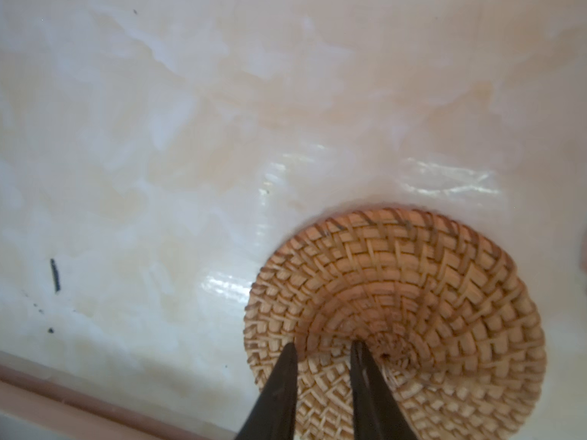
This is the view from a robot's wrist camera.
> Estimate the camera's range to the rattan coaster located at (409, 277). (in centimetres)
7.9
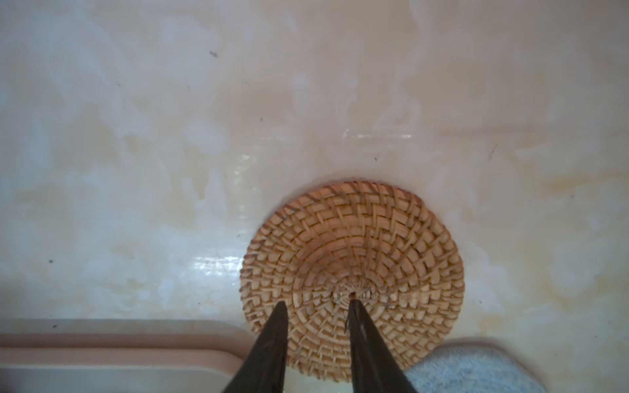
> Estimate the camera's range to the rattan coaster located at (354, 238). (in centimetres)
10.1
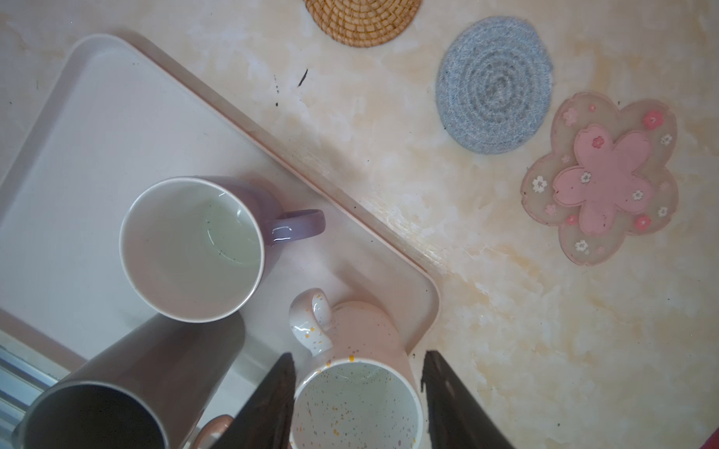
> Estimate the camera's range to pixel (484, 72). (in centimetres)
22.9
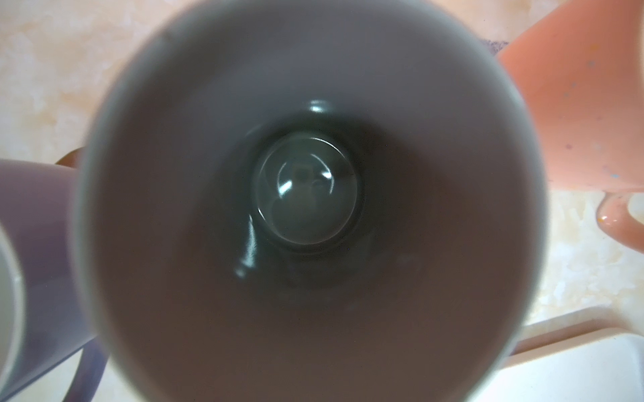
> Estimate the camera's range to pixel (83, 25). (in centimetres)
15.4
